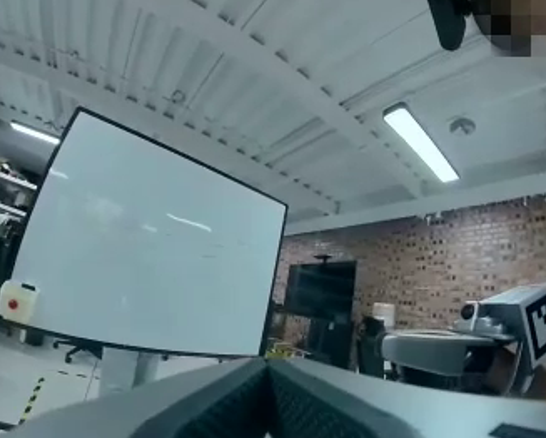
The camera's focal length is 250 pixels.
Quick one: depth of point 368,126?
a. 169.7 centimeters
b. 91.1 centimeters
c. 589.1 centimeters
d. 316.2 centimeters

d.

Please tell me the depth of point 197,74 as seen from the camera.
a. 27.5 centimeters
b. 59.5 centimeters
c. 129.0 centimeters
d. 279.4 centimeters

d.

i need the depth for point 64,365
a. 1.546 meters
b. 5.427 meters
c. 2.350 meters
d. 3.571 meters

c.

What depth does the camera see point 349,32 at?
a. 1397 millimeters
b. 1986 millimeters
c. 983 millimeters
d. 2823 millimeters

b.

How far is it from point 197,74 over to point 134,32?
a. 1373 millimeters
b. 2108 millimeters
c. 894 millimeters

c.

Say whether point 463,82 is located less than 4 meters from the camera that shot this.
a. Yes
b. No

a.

